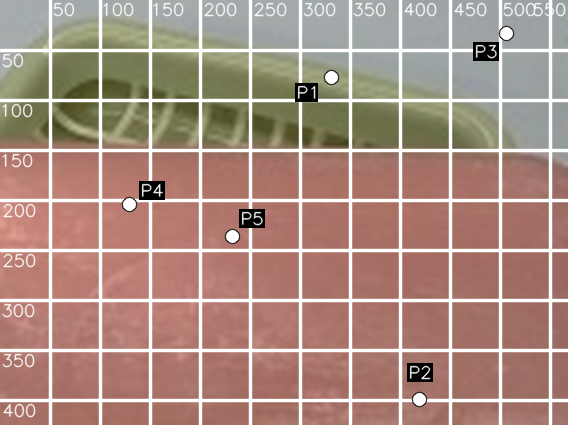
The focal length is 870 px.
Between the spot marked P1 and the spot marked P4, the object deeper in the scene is the spot marked P1.
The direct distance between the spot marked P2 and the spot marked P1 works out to 13.6 centimetres.
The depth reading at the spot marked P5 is 8.4 centimetres.
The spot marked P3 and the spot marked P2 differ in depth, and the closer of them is the spot marked P2.
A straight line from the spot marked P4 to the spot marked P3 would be 19.3 centimetres long.
